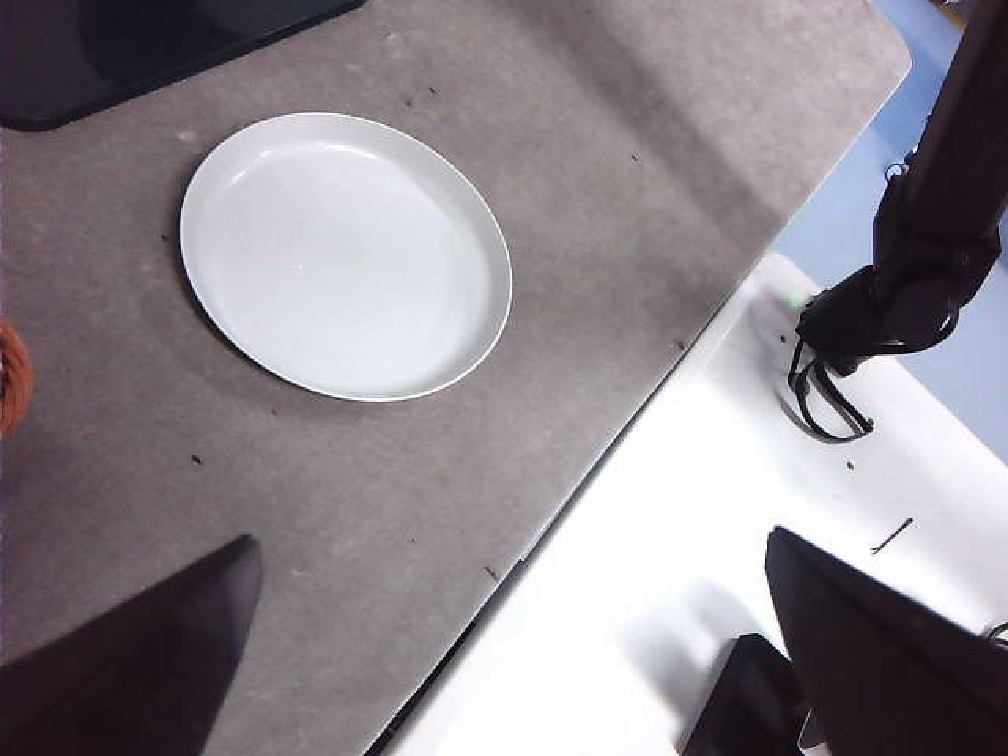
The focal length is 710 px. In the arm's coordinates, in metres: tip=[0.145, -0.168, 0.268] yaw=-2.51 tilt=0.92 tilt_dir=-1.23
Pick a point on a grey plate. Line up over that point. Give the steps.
Grey plate: pixel (344, 254)
Where the gripper would land: (324, 696)
Gap right in the picture ≈ -0.022 m (measured parallel to the ground, though from here the point appears right of the landing spot)
Gap up in the picture ≈ 0.233 m
Picture right, in the arm's axes = (cos(yaw), sin(yaw)) = (cos(-2.51), sin(-2.51)) = (-0.807, -0.590)
Picture up, in the arm's axes = (-sin(yaw), cos(yaw)) = (0.590, -0.807)
Move = gap right × picture right + gap up × picture up = -0.022 × (-0.807, -0.590) + 0.233 × (0.590, -0.807) = (0.155, -0.175) m
New position = tip + move = (0.145, -0.168) + (0.155, -0.175) = (0.300, -0.343) m
Length of the move = √(0.155² + (-0.175)²) = 0.234 m
Lined up already (within 0.02 m)? 0.234 ≥ 0.02, so no
